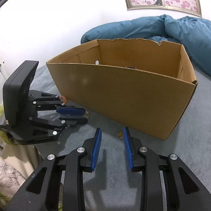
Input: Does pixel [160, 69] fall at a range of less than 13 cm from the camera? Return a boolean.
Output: False
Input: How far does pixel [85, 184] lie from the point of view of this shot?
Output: Close to 10.9 cm.
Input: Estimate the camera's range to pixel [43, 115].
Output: I'd estimate 23.0 cm.
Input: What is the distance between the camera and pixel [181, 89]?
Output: The camera is 6.8 cm from pixel [181, 89].
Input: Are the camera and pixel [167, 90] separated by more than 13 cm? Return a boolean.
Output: False
